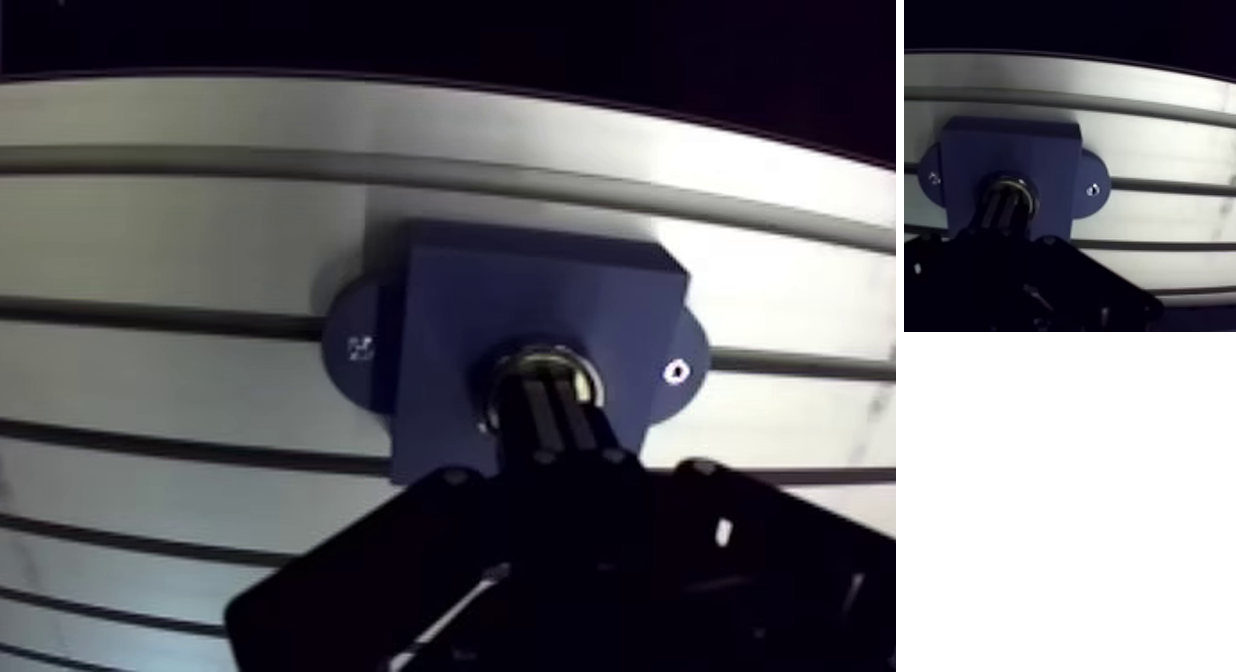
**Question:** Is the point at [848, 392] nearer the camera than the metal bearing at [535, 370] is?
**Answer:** no

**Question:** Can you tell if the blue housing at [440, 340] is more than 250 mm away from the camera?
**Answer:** no

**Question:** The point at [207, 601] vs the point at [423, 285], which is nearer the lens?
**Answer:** the point at [423, 285]

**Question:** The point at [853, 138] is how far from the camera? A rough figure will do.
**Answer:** 189 mm

